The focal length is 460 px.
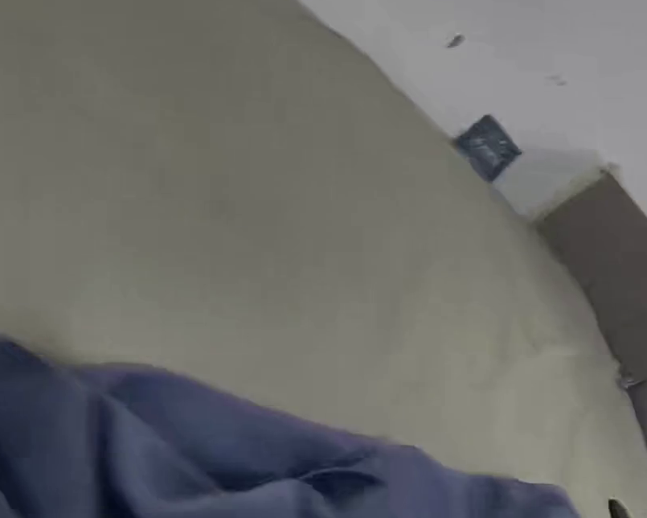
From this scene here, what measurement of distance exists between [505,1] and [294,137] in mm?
899

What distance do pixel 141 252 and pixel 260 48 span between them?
14.59 inches

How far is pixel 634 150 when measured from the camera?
1207mm

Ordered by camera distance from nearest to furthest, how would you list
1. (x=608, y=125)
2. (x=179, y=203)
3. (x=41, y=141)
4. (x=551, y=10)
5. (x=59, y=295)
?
1. (x=59, y=295)
2. (x=41, y=141)
3. (x=179, y=203)
4. (x=551, y=10)
5. (x=608, y=125)

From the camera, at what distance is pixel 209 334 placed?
19.8 cm

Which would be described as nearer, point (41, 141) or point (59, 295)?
point (59, 295)

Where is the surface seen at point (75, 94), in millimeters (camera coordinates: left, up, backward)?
(137, 97, -225)

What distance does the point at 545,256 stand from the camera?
40.91 inches

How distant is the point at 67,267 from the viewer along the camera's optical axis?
166mm

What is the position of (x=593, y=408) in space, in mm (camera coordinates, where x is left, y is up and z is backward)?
(-430, -222, -610)

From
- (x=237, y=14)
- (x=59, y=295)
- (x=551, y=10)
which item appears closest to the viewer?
(x=59, y=295)

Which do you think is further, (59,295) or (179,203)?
(179,203)

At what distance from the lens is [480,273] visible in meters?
0.56

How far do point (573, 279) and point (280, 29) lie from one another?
91.1 centimetres

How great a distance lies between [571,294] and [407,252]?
72.0 centimetres

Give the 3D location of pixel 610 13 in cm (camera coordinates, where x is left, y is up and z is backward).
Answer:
(-70.7, 68.7, -94.1)

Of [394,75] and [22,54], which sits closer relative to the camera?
[22,54]

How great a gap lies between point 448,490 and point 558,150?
1273 mm

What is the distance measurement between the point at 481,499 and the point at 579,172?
51.74 inches

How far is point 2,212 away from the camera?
6.17 inches

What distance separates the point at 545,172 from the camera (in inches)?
50.69

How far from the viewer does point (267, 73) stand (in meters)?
0.45

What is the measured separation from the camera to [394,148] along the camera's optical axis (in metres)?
0.62
